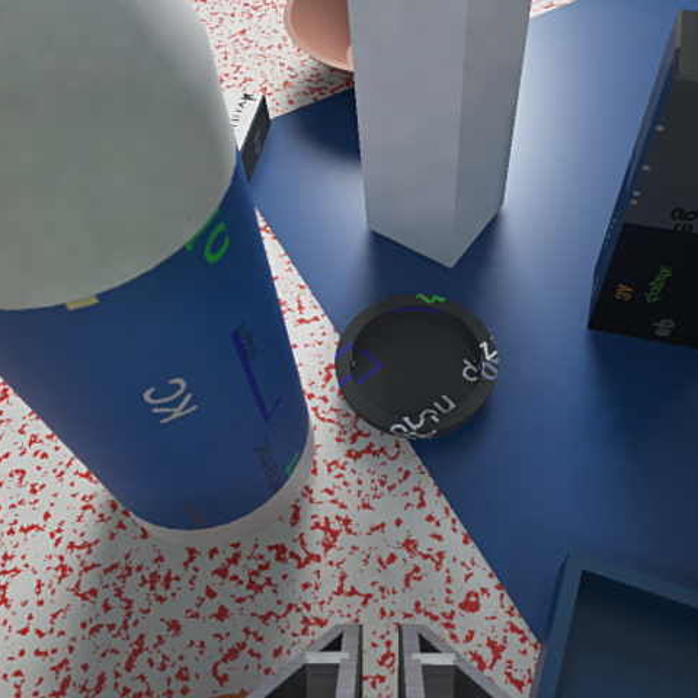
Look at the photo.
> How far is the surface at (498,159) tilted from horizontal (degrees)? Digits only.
90
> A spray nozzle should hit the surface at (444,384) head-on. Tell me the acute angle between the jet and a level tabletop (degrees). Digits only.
90
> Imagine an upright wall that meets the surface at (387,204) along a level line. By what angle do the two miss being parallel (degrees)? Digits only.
0
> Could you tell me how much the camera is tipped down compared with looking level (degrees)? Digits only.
56
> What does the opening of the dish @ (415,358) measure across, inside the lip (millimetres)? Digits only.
41
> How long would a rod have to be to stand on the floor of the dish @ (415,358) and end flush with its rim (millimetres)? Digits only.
7
